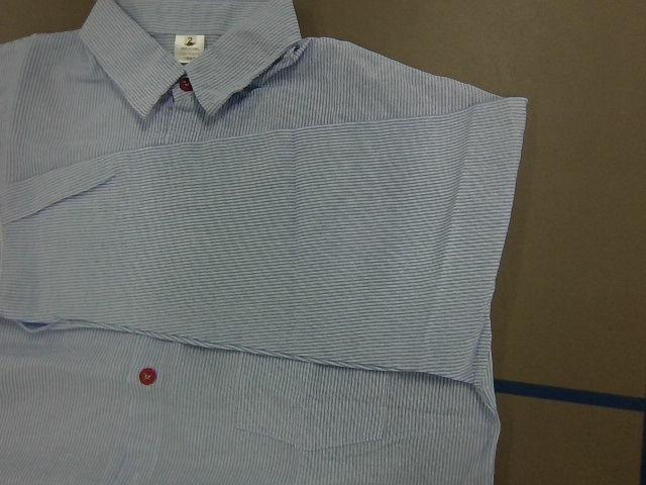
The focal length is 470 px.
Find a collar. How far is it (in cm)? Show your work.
Location: (258, 30)
Endpoints: (96, 59), (277, 59)
Size in the image = 277 − 96 = 181 px
Real size ≈ 15.6 cm
Distance from the camera = focal length × real size / size in the image = 470 × 15.6 / 181 = 40.5 cm
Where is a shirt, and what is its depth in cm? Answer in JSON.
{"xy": [260, 224], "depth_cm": 37.5}
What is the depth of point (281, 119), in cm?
38.5
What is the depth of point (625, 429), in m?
0.34
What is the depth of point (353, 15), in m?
0.39
